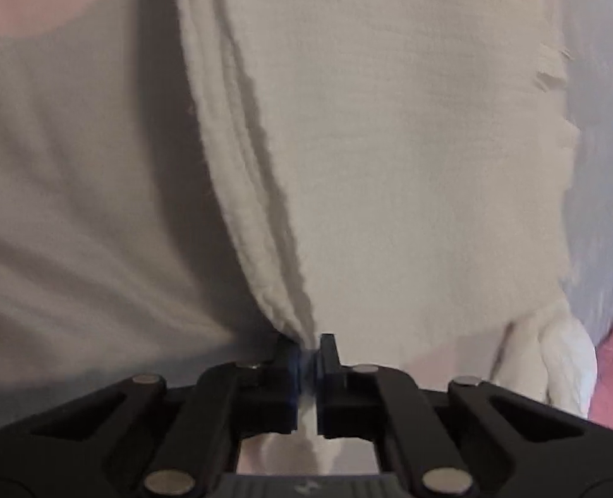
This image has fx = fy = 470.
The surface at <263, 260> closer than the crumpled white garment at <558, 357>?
Yes
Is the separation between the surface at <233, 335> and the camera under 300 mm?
Yes
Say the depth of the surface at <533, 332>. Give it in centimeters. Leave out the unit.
35.2
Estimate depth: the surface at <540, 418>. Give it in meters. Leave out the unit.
0.073
